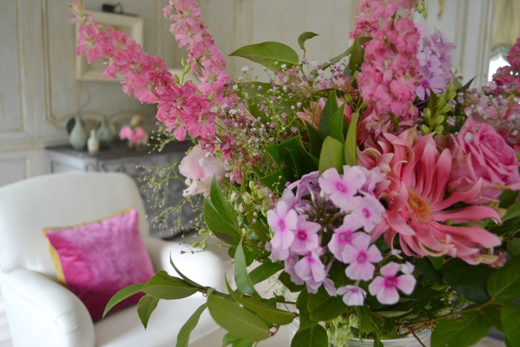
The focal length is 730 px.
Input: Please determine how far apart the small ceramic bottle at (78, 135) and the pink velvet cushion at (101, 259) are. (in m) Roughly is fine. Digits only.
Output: 1.8
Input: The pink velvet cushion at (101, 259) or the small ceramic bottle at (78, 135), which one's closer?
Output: pink velvet cushion
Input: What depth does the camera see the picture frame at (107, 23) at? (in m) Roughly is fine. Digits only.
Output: 4.7
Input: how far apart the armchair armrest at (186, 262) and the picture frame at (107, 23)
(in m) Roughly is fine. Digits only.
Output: 2.3
